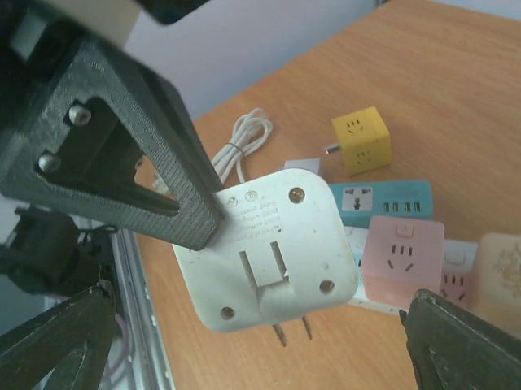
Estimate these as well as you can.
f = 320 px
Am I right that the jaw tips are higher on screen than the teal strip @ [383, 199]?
No.
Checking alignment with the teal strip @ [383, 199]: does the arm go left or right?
Right.
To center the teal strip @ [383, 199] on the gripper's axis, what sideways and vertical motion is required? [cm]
13.8 centimetres right; 9.2 centimetres down.
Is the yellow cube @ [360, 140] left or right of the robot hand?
Right.
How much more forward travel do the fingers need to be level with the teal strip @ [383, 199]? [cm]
25.2 centimetres.
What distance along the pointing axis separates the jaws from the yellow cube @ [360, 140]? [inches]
12.0 inches.
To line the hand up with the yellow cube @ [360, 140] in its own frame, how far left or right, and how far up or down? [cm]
12.0 centimetres right; 4.0 centimetres down.
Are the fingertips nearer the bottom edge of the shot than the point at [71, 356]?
No.
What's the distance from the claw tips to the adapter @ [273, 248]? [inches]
1.1 inches.
